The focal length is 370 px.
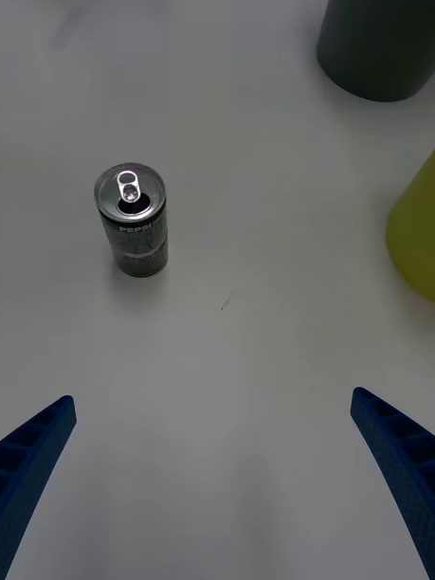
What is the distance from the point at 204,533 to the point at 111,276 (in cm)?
23.0

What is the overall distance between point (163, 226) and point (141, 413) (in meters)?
0.156

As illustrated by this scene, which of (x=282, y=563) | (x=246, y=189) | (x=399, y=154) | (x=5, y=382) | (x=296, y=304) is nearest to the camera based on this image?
(x=282, y=563)

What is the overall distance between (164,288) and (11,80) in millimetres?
311

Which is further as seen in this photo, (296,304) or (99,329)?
(296,304)

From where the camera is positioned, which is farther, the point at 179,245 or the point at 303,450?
the point at 179,245

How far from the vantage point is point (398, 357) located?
1.175ft

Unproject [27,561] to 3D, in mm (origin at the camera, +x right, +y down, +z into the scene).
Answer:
(-138, 197, 260)

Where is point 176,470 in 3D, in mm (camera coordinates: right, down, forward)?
(-33, 145, 295)

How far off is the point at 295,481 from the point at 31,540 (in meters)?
0.207

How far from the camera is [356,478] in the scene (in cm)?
31.3

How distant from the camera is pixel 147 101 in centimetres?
43.5

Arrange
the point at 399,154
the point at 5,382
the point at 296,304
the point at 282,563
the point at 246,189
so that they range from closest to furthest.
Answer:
the point at 282,563 < the point at 5,382 < the point at 296,304 < the point at 246,189 < the point at 399,154

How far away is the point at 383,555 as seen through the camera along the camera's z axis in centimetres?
29.3

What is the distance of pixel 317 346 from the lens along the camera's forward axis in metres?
0.351

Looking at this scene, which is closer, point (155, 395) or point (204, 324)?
point (155, 395)

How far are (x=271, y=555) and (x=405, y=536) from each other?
0.377ft

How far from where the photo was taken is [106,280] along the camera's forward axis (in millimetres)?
347

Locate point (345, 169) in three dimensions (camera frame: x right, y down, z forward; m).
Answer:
(0.149, -0.141, 0.437)

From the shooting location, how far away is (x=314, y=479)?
307mm

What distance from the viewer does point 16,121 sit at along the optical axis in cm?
40.1

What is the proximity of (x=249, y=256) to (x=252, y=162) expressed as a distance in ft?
0.391

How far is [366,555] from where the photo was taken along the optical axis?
29.1 centimetres
